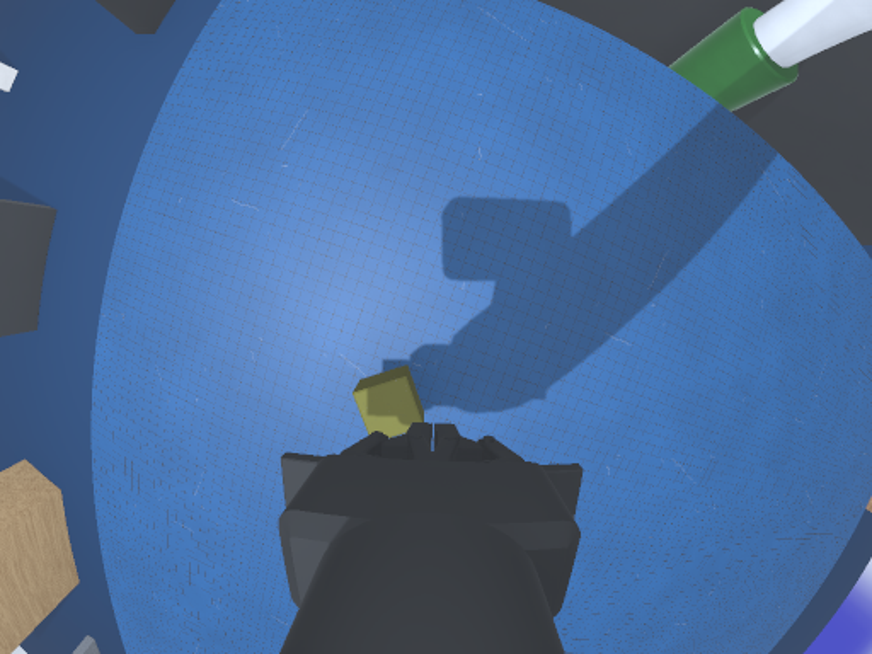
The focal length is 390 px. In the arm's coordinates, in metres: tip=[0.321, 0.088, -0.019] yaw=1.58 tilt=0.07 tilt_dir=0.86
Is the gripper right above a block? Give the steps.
Block: at (389, 402)
Where the gripper would land: (428, 392)
Offset right in the picture ≈ -0.023 m
Offset up in the picture ≈ 0.003 m
Picture right, in the arm's axes = (cos(yaw), sin(yaw)) = (cos(1.58), sin(1.58)) = (-0.009, 1.000)
Picture up, in the arm's axes = (-sin(yaw), cos(yaw)) = (-1.000, -0.009)
Move = offset right · picture right + offset up · picture up = -0.023 · (-0.009, 1.000) + 0.003 · (-1.000, -0.009) = (-0.003, -0.023) m
Goal = tip + move = (0.321, 0.088) + (-0.003, -0.023) = (0.318, 0.065) m
Length of the move = √((-0.003)² + (-0.023)²) = 0.023 m
Lined up (within 0.02 m)? 0.023 ≥ 0.02, so no
